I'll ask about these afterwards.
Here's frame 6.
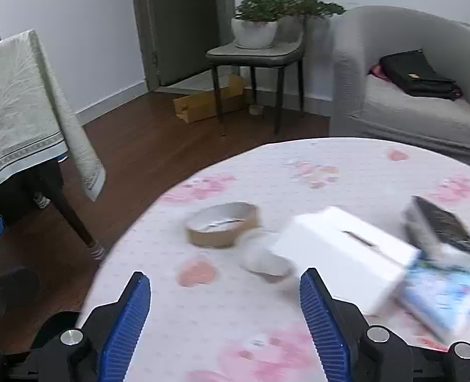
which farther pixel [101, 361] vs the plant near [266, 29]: The plant near [266, 29]
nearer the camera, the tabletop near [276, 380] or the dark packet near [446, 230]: The tabletop
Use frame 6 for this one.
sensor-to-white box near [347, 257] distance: 16.5 cm
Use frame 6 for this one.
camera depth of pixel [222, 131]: 158.6 cm
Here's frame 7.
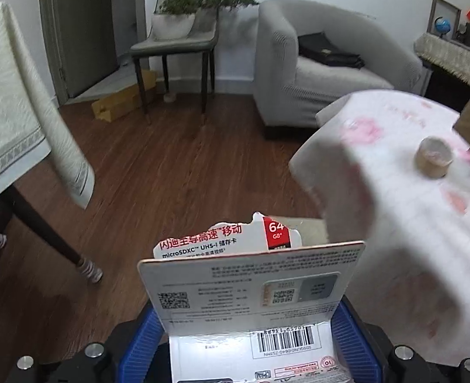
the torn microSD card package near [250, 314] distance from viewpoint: 9.3 cm
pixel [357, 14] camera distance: 114.8 cm
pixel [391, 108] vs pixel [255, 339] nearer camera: Pixel [255, 339]
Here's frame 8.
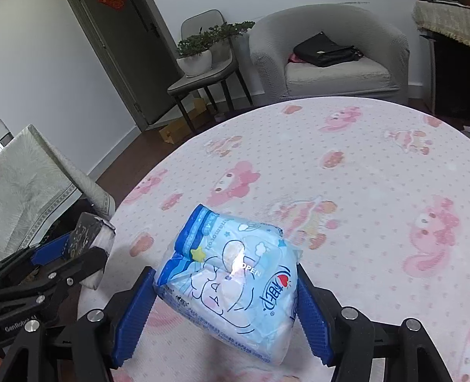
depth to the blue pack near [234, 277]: 9.6 cm
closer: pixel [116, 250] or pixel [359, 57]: Pixel [116, 250]
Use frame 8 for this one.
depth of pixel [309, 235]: 17.3 cm
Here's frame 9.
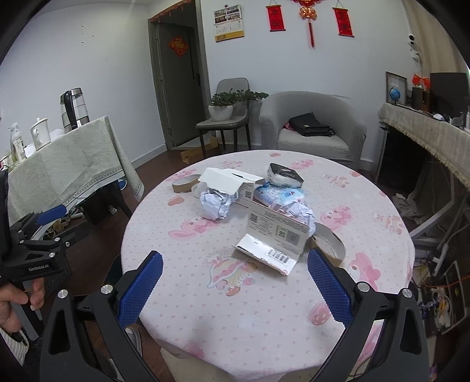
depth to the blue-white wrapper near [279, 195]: 26.4 cm
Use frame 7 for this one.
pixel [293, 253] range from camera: 7.7 cm
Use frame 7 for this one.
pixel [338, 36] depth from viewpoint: 120.1 cm
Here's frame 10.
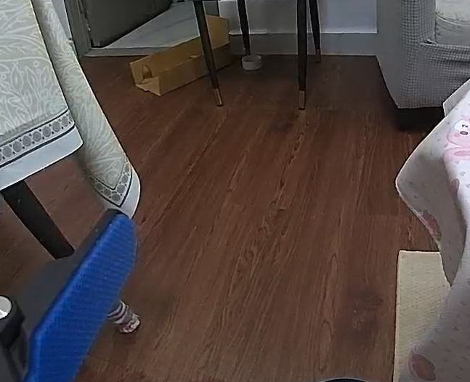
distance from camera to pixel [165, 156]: 132.5 cm
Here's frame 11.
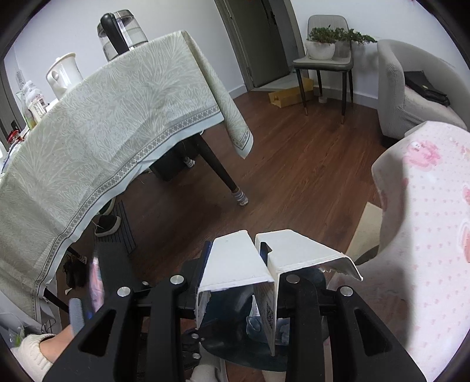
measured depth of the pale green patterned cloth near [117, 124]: 31.1 cm
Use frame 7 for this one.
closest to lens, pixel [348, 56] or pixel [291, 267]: Pixel [291, 267]
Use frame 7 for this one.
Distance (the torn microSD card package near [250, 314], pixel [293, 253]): 3.4 cm
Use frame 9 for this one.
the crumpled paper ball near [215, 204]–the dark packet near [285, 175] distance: 12.2 cm
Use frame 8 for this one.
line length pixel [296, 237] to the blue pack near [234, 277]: 9.2 cm
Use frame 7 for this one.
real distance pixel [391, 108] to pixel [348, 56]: 103.0 cm
